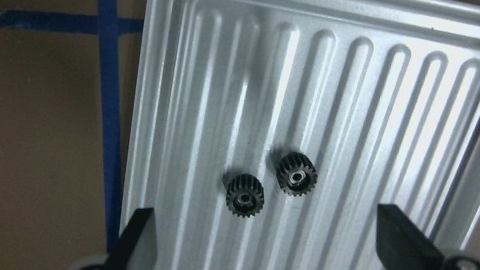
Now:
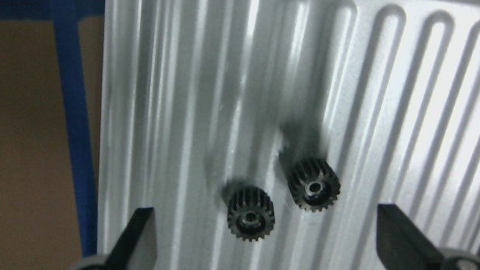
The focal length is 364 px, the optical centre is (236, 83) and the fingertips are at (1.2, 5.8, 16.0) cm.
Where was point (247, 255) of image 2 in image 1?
[240, 230]
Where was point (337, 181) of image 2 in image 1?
[314, 172]
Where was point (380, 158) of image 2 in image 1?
[350, 156]
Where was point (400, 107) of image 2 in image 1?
[368, 117]
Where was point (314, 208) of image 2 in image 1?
[296, 193]
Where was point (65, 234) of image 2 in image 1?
[93, 205]
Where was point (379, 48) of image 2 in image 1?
[352, 70]
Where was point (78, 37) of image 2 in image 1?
[117, 48]
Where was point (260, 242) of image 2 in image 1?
[251, 220]
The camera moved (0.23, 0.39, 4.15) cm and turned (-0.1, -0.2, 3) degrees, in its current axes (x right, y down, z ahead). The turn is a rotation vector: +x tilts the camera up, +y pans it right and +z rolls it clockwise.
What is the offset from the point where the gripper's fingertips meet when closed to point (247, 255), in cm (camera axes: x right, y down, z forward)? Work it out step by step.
In image 1: (240, 230)
Lens distortion: small
Corrected for the turn = (240, 230) rotated by (0.1, 0.2, -3) degrees = (249, 229)
Parallax in y = 229 - 255 = -26 px
Pixels from centre = 229 - 83 = 146 px
Depth = (focal length * move down - pixels from centre * move ahead) / parallax = (364 * 0.39 - 146 * 4.15) / (-26) = (141.96 - 605.9) / (-26) = -463.94 / (-26) = 17.8 cm
Right of the camera = (x - centre x) * depth / focal length = (247 - 236) * 17.8 / 364 = 0.5 cm
Down from the camera = (y - centre y) * depth / focal length = (255 - 83) * 17.8 / 364 = 8.4 cm
Offset = (right, down, depth) - fingertips = (0.5, 8.4, 17.8) - (1.2, 5.8, 16.0) = (-0.7, 2.6, 1.8) cm
Between the fingers? no
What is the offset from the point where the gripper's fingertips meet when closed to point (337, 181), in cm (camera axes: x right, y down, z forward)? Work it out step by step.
In image 1: (314, 172)
Lens distortion: small
Corrected for the turn = (314, 172) rotated by (0.1, 0.2, -3) degrees = (320, 167)
Parallax in x = 320 - 337 = -17 px
Pixels from centre = 320 - 236 = 84 px
Depth = (focal length * move right - pixels from centre * move ahead) / parallax = (364 * 0.23 - 84 * 4.15) / (-17) = (83.72 - 348.6) / (-17) = -264.88 / (-17) = 15.6 cm
Right of the camera = (x - centre x) * depth / focal length = (337 - 236) * 15.6 / 364 = 4.3 cm
Down from the camera = (y - centre y) * depth / focal length = (181 - 83) * 15.6 / 364 = 4.2 cm
Offset = (right, down, depth) - fingertips = (4.3, 4.2, 15.6) - (1.2, 5.8, 16.0) = (3.1, -1.6, -0.4) cm
Between the fingers? maybe
